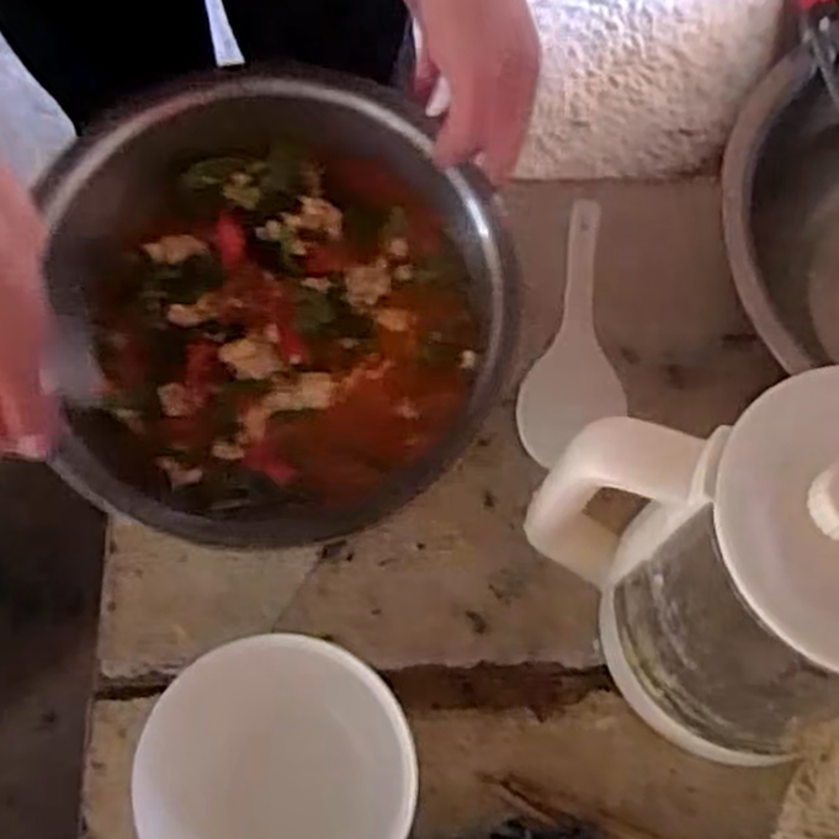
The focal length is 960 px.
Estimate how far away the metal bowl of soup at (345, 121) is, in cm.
53.4
